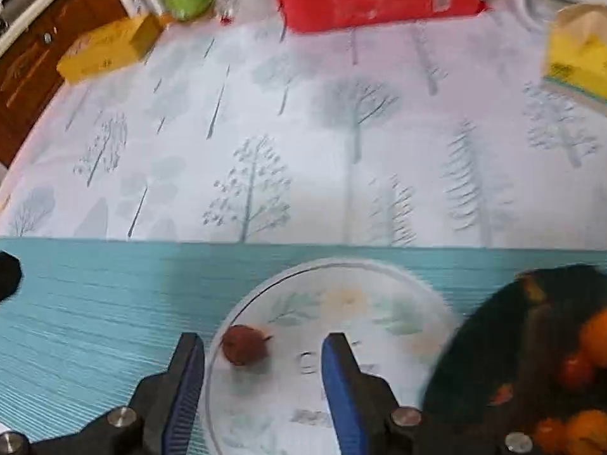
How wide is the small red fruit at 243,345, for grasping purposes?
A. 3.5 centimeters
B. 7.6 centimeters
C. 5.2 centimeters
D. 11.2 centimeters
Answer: A. 3.5 centimeters
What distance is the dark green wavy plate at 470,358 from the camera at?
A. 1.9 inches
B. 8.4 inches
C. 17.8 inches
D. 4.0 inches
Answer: B. 8.4 inches
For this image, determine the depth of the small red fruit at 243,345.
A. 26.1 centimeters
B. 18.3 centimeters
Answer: A. 26.1 centimeters
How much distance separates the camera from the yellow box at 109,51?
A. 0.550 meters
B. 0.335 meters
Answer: A. 0.550 meters
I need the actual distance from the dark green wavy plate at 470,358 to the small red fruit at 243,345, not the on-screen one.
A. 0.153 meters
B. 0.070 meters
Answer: A. 0.153 meters
